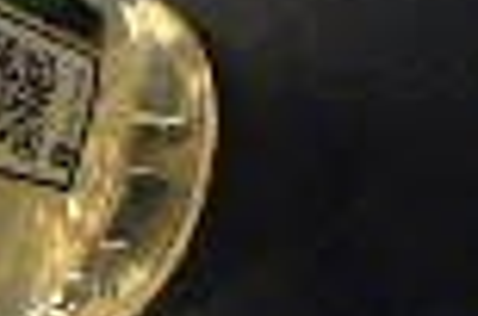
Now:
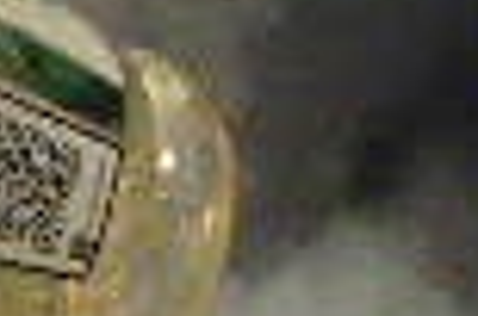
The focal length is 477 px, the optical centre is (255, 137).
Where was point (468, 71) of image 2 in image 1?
out of view
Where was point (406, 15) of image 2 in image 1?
out of view
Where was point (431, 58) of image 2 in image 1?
out of view
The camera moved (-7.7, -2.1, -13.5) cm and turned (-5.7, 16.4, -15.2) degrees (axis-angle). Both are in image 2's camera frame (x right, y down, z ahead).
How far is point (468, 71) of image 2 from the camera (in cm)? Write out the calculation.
Same point in image 1: out of view, so can't triangulate
Depth ~ 22.0 cm
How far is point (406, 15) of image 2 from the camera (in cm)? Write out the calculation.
Same point in image 1: out of view, so can't triangulate
Depth ~ 23.6 cm
